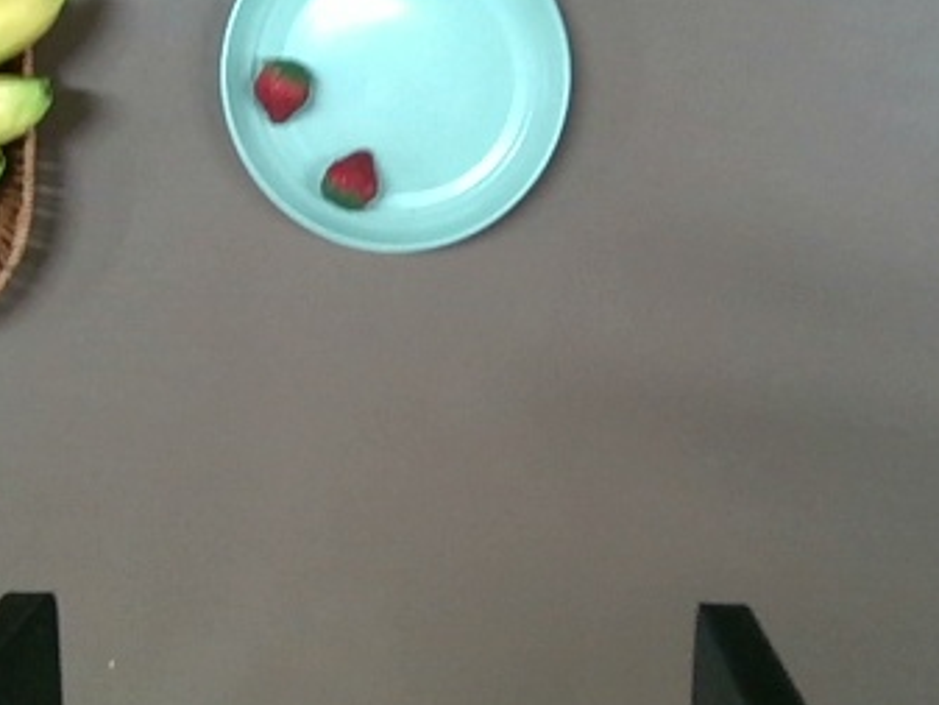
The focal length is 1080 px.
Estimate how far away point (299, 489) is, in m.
0.69
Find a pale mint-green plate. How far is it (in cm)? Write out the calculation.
Position in the image: (447, 76)
Edges: (221, 73), (569, 73)
Apparent size = 569 - 221 = 348 px
Real size ≈ 19.9 cm
Distance = focal length * real size / apparent size = 1080 * 19.9 / 348 = 61.8 cm
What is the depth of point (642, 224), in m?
0.65
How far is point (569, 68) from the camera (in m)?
0.63
